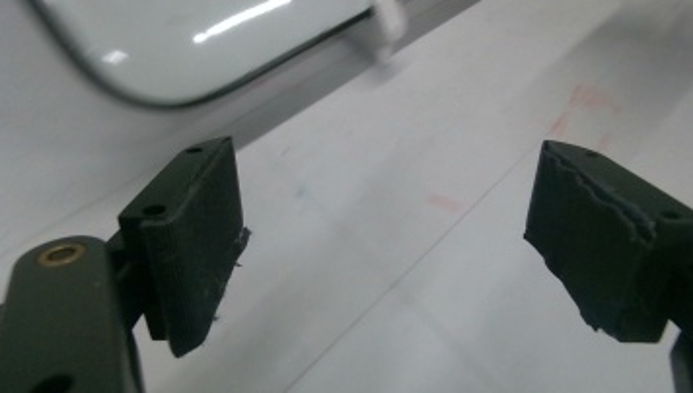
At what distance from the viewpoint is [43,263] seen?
0.229 ft

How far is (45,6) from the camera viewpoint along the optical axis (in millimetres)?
116

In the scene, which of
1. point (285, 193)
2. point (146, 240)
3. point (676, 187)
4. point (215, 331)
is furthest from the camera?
point (676, 187)

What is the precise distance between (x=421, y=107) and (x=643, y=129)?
0.118 metres

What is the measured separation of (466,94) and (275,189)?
106 millimetres

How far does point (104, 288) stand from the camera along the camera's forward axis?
2.53 inches

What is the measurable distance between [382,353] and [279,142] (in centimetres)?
9.1

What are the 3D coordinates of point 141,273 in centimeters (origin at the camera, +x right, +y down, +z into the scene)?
(-3.7, 1.4, 7.6)

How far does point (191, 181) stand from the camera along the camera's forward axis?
8.3 centimetres

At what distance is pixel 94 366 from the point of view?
0.052 m

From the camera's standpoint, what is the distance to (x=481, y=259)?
0.161 metres

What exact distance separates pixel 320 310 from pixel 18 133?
0.131 m

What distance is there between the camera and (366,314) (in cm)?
14.5

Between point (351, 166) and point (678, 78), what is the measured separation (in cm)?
20.6

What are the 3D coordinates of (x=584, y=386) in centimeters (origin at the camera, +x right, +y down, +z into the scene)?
(8.3, 6.6, 14.2)

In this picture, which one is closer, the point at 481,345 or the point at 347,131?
the point at 481,345

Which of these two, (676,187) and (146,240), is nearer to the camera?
(146,240)

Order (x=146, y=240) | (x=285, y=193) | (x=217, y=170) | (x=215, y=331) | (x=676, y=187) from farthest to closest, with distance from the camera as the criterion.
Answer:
1. (x=676, y=187)
2. (x=285, y=193)
3. (x=215, y=331)
4. (x=217, y=170)
5. (x=146, y=240)

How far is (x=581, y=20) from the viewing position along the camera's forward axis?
24.9cm

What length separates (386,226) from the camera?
163 millimetres

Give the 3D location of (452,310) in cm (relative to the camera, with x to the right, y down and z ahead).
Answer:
(3.8, 4.1, 15.0)

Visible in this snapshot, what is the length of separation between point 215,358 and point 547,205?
106mm

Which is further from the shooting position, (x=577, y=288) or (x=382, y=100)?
(x=382, y=100)
